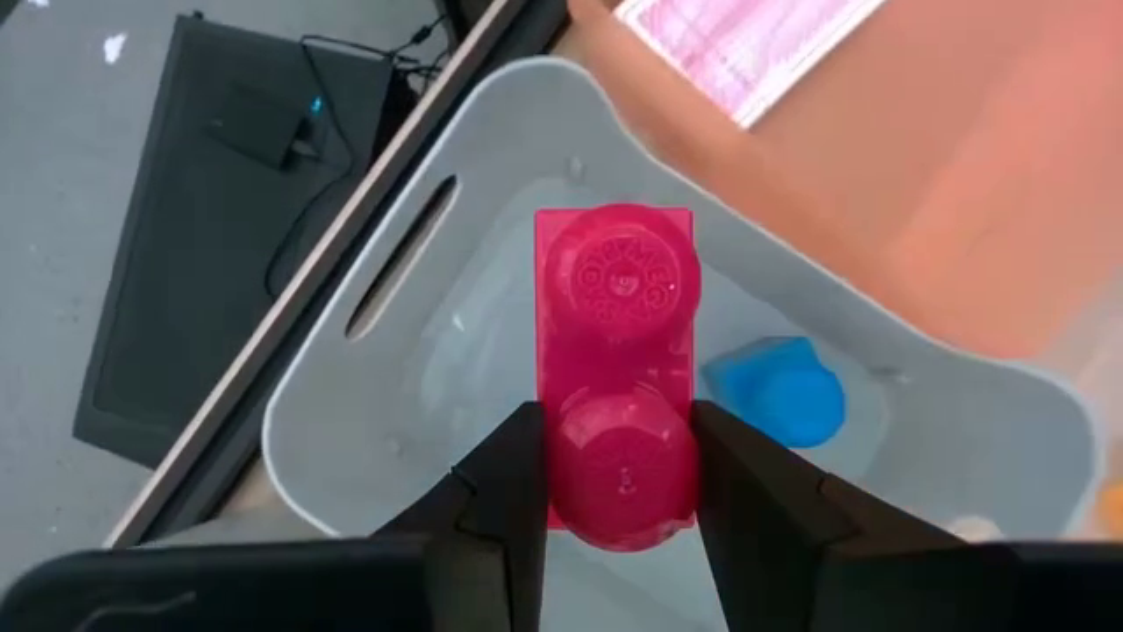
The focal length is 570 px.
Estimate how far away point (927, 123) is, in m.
0.229
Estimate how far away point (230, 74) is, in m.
0.578
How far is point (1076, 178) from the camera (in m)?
0.230
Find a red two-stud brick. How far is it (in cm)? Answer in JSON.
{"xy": [613, 351], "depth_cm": 10.1}
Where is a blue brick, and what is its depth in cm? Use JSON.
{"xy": [783, 390], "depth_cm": 17.0}
